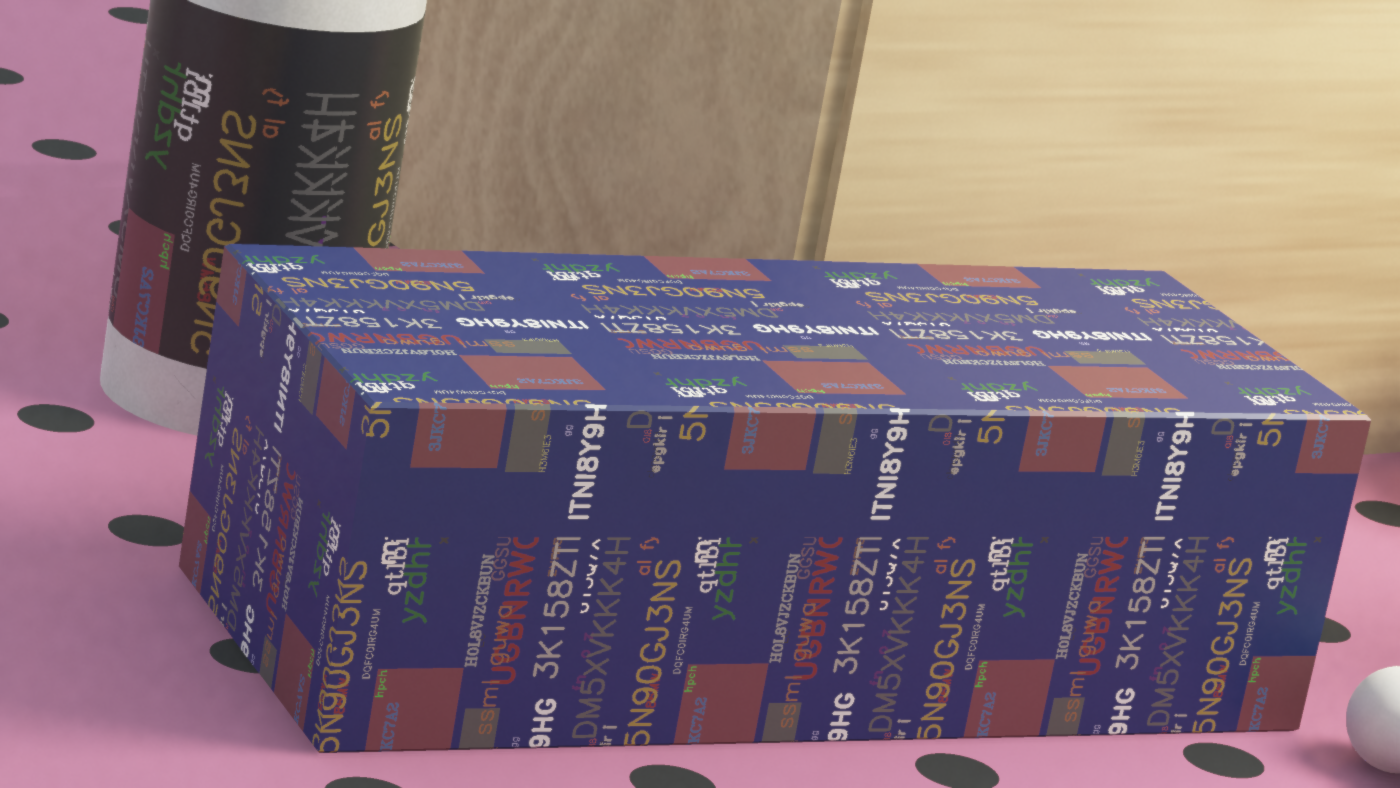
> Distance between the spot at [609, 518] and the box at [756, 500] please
2.9 centimeters
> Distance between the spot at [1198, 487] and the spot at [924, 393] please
6.1 centimeters
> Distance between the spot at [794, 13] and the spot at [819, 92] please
1.9 centimeters
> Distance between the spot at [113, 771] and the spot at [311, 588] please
5.1 centimeters
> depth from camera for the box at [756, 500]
82.1 centimeters
